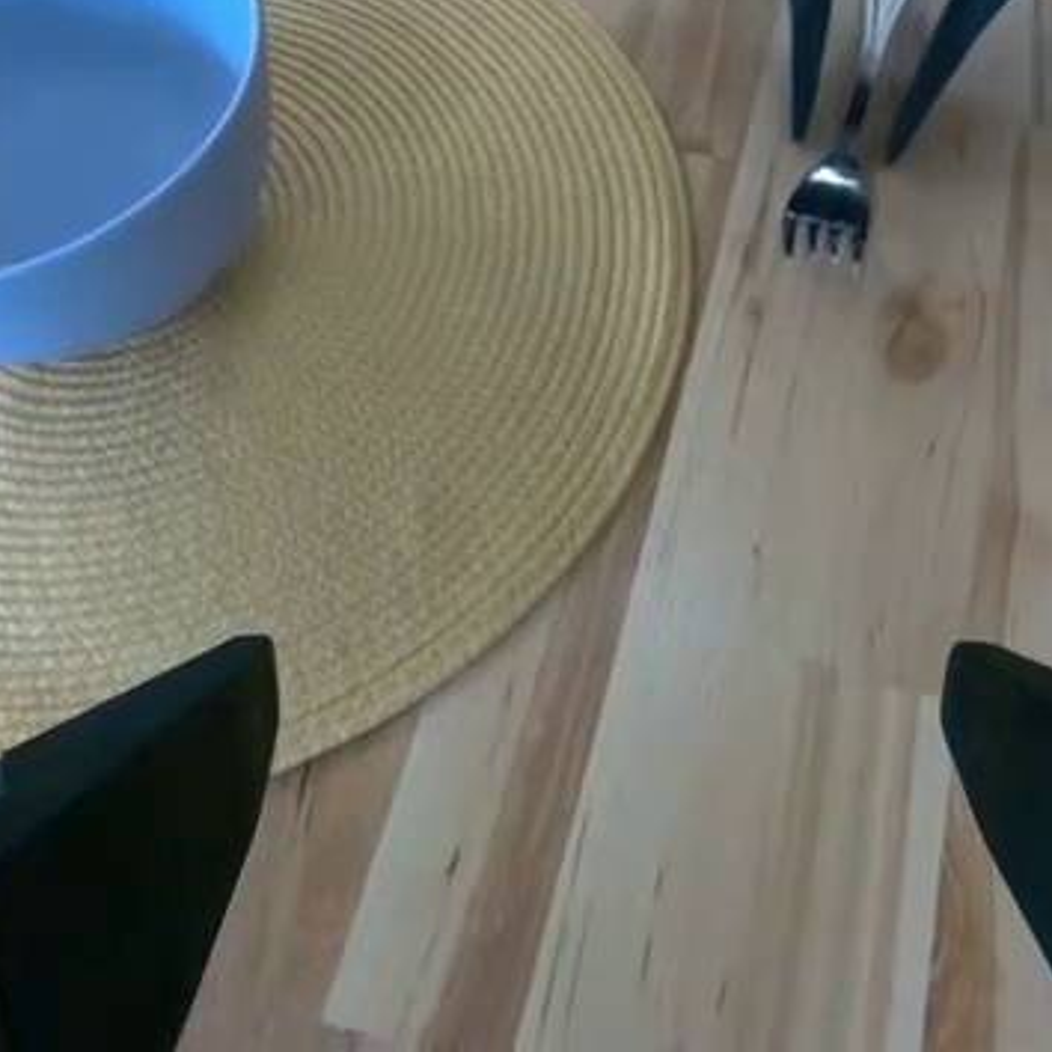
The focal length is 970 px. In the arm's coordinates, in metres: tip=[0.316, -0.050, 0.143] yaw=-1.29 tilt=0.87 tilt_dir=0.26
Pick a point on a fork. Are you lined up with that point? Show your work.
Fork: at (830, 197)
Going straight down, the gripper lands at: (572, 898)
Error right in the image ≈ 0.088 m
Error up in the image ≈ 0.212 m
Image right, in the arm's axes = (cos(yaw), sin(yaw)) = (cos(-1.29), sin(-1.29)) = (0.277, -0.961)
Image up, in the arm's axes = (-sin(yaw), cos(yaw)) = (0.961, 0.277)
Move = error right × image right + error up × image up = 0.088 × (0.277, -0.961) + 0.212 × (0.961, 0.277) = (0.228, -0.026) m
Target = tip + move = (0.316, -0.050) + (0.228, -0.026) = (0.544, -0.076) m
Length of the move = √(0.228² + (-0.026)²) = 0.229 m
Lined up (within 0.02 m)? 0.229 ≥ 0.02, so no
